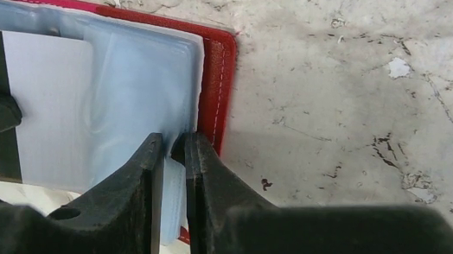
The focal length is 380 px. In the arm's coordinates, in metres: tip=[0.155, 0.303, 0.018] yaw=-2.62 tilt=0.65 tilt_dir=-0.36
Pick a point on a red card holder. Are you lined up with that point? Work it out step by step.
Red card holder: at (220, 83)
Going straight down, the gripper lands at: (176, 140)
Offset right in the picture ≈ 0.016 m
Offset up in the picture ≈ 0.024 m
Picture right, in the arm's axes = (cos(yaw), sin(yaw)) = (cos(-2.62), sin(-2.62)) = (-0.867, -0.498)
Picture up, in the arm's axes = (-sin(yaw), cos(yaw)) = (0.498, -0.867)
Move = offset right × picture right + offset up × picture up = 0.016 × (-0.867, -0.498) + 0.024 × (0.498, -0.867) = (-0.002, -0.029) m
New position = tip + move = (0.155, 0.303) + (-0.002, -0.029) = (0.153, 0.274) m
Distance to move = √((-0.002)² + (-0.029)²) = 0.029 m
Lined up (within 0.02 m)? 0.029 ≥ 0.02, so no
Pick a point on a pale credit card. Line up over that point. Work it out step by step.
Pale credit card: at (45, 100)
Going straight down, the gripper lands at: (176, 140)
Offset right in the picture ≈ -0.061 m
Offset up in the picture ≈ 0.008 m
Picture right, in the arm's axes = (cos(yaw), sin(yaw)) = (cos(-2.62), sin(-2.62)) = (-0.867, -0.498)
Picture up, in the arm's axes = (-sin(yaw), cos(yaw)) = (0.498, -0.867)
Move = offset right × picture right + offset up × picture up = -0.061 × (-0.867, -0.498) + 0.008 × (0.498, -0.867) = (0.057, 0.023) m
New position = tip + move = (0.155, 0.303) + (0.057, 0.023) = (0.212, 0.326) m
Distance to move = √(0.057² + 0.023²) = 0.061 m
Lined up already (within 0.02 m)? 0.061 ≥ 0.02, so no
